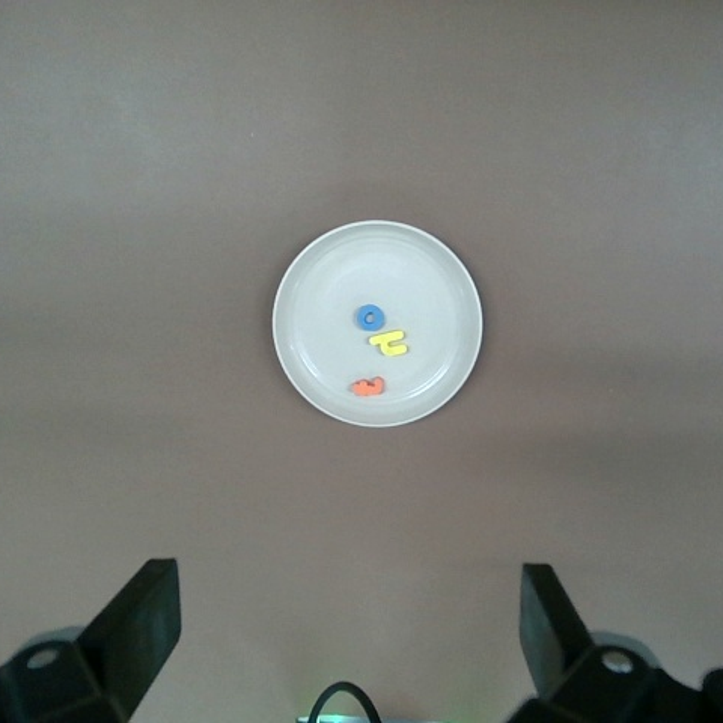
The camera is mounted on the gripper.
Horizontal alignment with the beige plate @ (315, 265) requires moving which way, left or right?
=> left
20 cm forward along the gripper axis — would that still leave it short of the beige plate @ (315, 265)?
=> yes
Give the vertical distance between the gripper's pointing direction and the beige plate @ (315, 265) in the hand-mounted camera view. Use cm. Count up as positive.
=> 10.7
